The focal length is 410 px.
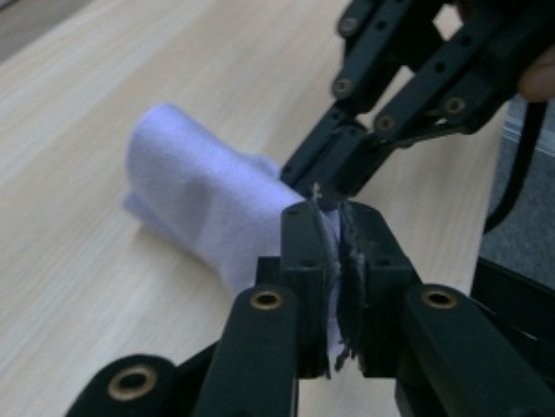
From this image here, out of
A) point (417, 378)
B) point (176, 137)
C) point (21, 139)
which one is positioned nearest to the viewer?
point (417, 378)

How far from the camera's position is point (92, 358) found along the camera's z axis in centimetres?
13.9

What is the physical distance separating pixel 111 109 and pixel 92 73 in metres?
0.03

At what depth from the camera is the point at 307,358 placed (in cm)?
7.1

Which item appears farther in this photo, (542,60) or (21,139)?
(21,139)

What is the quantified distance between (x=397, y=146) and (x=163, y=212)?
8.3 centimetres

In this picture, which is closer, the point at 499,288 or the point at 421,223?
the point at 421,223

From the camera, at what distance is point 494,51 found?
116 mm

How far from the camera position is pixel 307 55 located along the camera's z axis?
0.24m

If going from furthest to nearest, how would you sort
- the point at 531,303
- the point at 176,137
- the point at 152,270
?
the point at 531,303 → the point at 152,270 → the point at 176,137

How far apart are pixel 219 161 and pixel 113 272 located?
0.07 meters

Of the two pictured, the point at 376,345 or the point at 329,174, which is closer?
the point at 376,345

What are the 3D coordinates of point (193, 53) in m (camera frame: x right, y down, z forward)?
(-0.046, -0.086, 0.227)

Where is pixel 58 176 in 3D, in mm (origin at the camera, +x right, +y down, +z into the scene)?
(-92, -13, 175)

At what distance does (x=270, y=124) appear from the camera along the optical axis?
0.20m

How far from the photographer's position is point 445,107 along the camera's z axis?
0.406 ft

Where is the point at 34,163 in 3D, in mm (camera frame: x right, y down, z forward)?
(-103, -19, 177)

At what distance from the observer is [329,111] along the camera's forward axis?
0.15 m

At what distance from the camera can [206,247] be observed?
0.441 feet

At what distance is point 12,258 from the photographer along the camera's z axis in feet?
0.51

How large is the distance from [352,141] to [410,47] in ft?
0.14

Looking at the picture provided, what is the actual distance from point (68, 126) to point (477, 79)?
17.1cm

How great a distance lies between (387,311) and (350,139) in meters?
0.08
